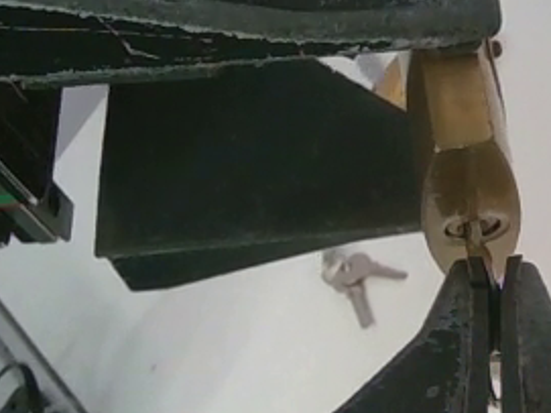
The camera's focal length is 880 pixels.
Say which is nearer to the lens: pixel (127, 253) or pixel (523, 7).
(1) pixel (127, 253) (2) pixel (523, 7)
(1) pixel (127, 253)
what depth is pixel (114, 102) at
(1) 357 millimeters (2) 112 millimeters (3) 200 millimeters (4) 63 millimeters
(3) 200 millimeters
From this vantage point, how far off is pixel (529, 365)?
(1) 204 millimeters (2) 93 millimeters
(2) 93 millimeters
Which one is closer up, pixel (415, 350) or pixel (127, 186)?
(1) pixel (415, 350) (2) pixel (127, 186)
(1) pixel (415, 350)
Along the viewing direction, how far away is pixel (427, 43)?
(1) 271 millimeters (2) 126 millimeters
(2) 126 millimeters
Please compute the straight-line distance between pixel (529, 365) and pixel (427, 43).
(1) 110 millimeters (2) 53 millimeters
(2) 53 millimeters
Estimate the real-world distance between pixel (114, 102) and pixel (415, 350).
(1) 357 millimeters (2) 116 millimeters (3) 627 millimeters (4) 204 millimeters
(2) 116 millimeters
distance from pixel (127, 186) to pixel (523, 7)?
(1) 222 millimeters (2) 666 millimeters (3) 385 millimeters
(3) 385 millimeters
